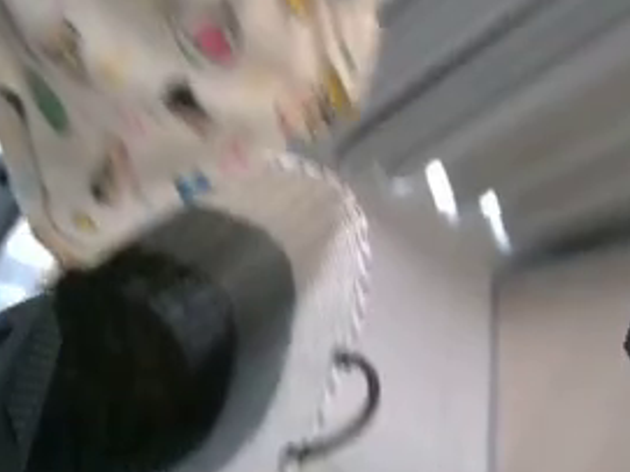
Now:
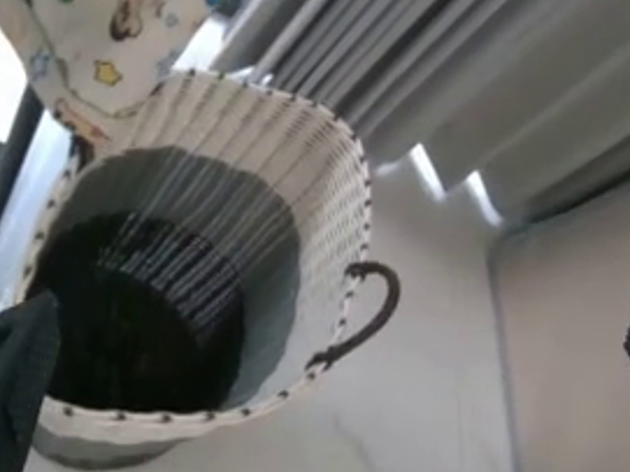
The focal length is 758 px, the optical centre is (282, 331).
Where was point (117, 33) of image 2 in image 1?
[109, 185]
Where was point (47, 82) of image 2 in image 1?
[40, 200]
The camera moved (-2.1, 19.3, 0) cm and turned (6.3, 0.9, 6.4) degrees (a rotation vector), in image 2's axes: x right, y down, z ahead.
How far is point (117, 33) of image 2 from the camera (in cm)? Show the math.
Match in image 1: (109, 185)
Lens distortion: small
Without the rotation = (109, 185) rotated by (-6.3, -0.9, -6.4) degrees = (88, 290)
Disparity in y = 290 - 33 = 257 px
Pixels from centre = 290 - 331 = -41 px
Depth = (focal length * move down - pixels from centre * move ahead) / disparity = (758 * 19.3 - (-41) * 0) / 257 = (14629.4 - 0) / 257 = 14629.4 / 257 = 56.9 cm
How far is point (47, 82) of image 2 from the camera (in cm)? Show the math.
Match in image 1: (40, 200)
Lens distortion: small
Without the rotation = (40, 200) rotated by (-6.3, -0.9, -6.4) degrees = (21, 312)
Disparity in y = 312 - 82 = 230 px
Pixels from centre = 312 - 331 = -19 px
Depth = (focal length * move down - pixels from centre * move ahead) / disparity = (758 * 19.3 - (-19) * 0) / 230 = (14629.4 - 0) / 230 = 14629.4 / 230 = 63.6 cm
